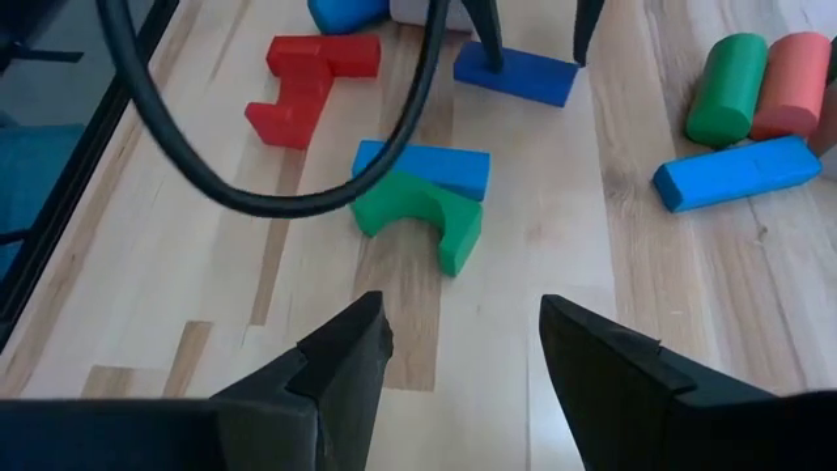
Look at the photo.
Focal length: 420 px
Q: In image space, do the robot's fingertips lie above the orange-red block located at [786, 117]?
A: No
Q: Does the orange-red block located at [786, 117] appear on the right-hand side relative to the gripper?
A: Yes
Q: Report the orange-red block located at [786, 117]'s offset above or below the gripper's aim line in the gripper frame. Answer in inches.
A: up 1.4
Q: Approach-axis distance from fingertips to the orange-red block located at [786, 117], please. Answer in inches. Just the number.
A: 5.3
